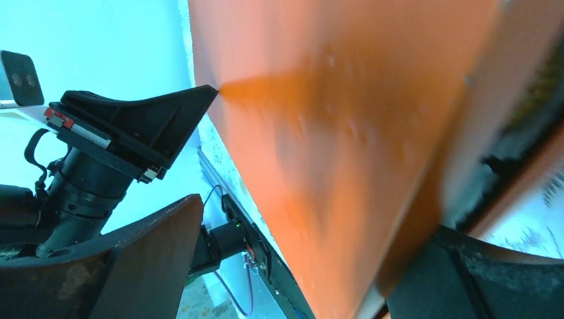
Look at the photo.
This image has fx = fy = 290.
**Tell me how far into the scene the point at x=5, y=103 sits, measured from the camera. Give it in metres.**
roughly 0.217 m

**How far does the camera sit from the point at x=543, y=197? Give it in metres.**
roughly 0.131 m

**Which is the closer of the two, the point at x=263, y=264 or the point at x=116, y=128?**
the point at x=116, y=128

**Depth of the point at x=432, y=238 from the viewer? Give it in metres.**
roughly 0.086 m

**Need to know the nearer one: the point at x=53, y=298 or the point at x=55, y=151.**
the point at x=53, y=298

